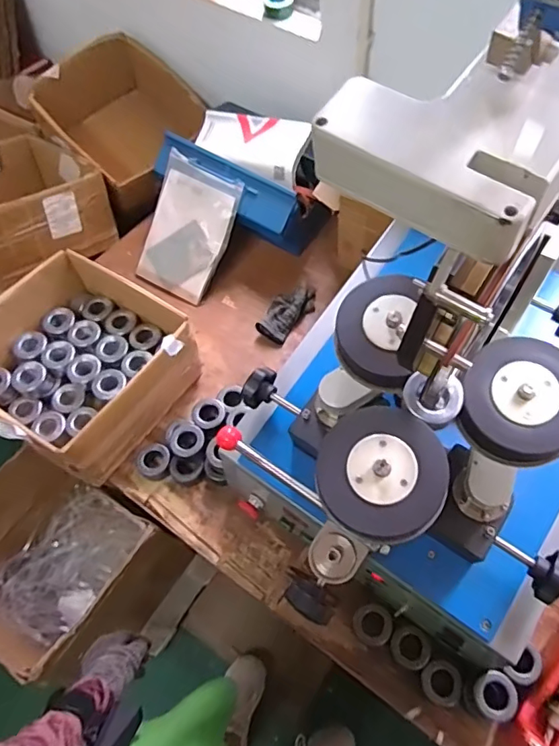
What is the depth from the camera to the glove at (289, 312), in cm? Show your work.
Opposite edges: (309, 287), (264, 337)
Physical span parallel to the image plane ≈ 14.9 cm
Apparent span = √((309 - 264)² + (337 - 287)²) = 67 px
Focal length ≈ 510 px
Distance from the camera = focal length × physical span / apparent span = 510 × 14.9 / 67 = 113.4 cm
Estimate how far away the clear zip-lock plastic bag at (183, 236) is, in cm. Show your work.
Opposite edges: (207, 170), (171, 293)
Physical span parallel to the image plane ≈ 28.3 cm
Apparent span = √((207 - 171)² + (293 - 170)²) = 128 px
Distance from the camera = focal length × physical span / apparent span = 510 × 28.3 / 128 = 112.8 cm
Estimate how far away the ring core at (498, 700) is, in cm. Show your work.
Opposite edges: (495, 669), (495, 723)
Physical span parallel to the image plane ≈ 7.6 cm
Apparent span = 723 - 669 = 54 px
Distance from the camera = focal length × physical span / apparent span = 510 × 7.6 / 54 = 71.8 cm
